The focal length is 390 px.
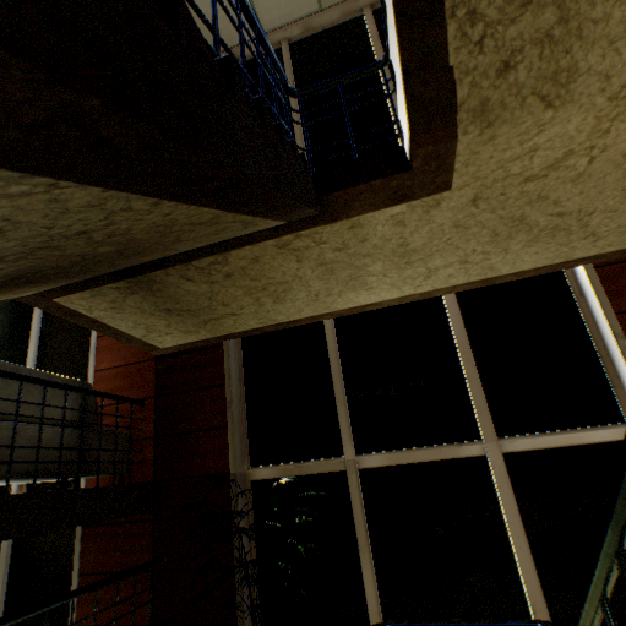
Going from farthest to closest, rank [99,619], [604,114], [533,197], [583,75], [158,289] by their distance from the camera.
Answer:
[99,619] > [158,289] > [533,197] > [604,114] > [583,75]

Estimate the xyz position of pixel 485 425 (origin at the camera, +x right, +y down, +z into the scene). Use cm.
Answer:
(168, 111, 399)

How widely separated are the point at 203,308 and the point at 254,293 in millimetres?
569

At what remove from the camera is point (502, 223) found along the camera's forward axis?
320 cm

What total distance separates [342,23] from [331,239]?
5.39 m

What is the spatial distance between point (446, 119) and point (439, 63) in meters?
0.27

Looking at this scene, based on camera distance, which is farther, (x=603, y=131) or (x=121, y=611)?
(x=121, y=611)

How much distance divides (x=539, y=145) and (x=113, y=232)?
2.41m

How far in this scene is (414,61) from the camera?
81.2 inches

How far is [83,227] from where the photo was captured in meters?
1.09

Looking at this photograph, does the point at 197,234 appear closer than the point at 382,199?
Yes

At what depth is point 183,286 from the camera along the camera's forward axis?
133 inches

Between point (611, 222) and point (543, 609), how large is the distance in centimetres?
327

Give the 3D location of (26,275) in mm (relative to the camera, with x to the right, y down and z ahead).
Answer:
(-1379, -182, 1776)

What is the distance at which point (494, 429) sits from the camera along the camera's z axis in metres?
3.97

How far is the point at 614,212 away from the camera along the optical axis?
329 cm

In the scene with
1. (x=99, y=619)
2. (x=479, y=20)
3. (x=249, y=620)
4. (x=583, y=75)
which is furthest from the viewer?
(x=99, y=619)

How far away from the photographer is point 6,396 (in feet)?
10.4

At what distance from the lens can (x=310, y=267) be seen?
134 inches

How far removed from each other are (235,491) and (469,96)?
13.2 ft

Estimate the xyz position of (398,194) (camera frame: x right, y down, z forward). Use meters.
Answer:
(0.55, -0.78, 2.65)

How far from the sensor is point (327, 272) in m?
3.53

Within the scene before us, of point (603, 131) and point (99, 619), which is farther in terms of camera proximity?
point (99, 619)
